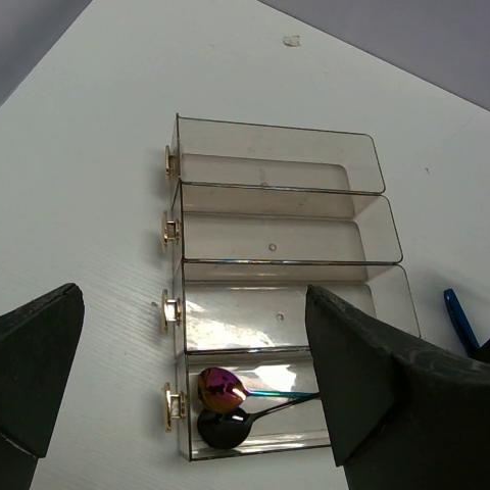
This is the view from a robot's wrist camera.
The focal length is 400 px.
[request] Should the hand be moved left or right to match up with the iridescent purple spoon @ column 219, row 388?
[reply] Right, that's it.
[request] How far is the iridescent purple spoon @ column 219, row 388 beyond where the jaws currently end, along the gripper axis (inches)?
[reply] The iridescent purple spoon @ column 219, row 388: 1.8in.
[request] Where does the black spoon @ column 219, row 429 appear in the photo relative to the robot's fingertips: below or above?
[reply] In the photo, the black spoon @ column 219, row 429 is below the robot's fingertips.
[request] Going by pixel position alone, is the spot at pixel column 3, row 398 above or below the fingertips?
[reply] In the photo, the spot at pixel column 3, row 398 is below the fingertips.
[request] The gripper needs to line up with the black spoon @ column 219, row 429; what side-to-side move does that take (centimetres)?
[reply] That's 1.6cm right.
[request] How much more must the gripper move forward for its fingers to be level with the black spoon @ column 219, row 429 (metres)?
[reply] I'd say 0.014m.
